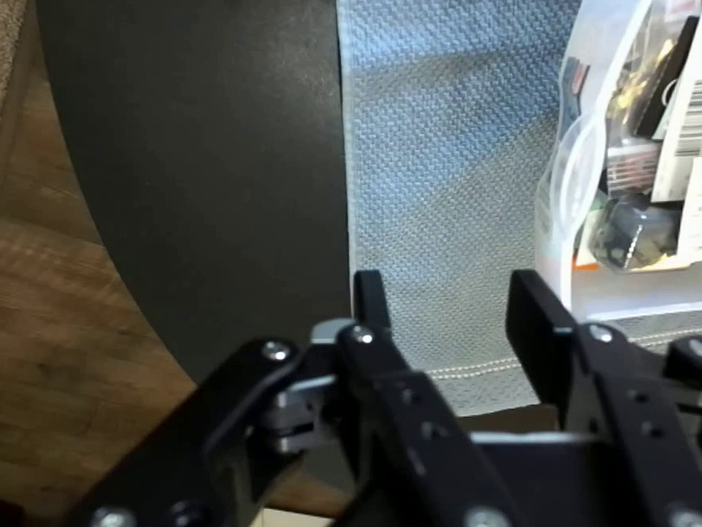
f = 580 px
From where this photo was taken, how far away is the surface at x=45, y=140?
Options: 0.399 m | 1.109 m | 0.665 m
1.109 m
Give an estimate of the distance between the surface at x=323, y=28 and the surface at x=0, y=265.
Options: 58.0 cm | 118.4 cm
118.4 cm
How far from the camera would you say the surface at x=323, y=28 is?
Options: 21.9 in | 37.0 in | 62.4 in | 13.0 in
13.0 in
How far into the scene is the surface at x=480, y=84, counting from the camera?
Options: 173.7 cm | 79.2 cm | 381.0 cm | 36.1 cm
36.1 cm
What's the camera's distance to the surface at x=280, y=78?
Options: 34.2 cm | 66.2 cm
34.2 cm
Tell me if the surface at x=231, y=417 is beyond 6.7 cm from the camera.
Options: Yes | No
Yes
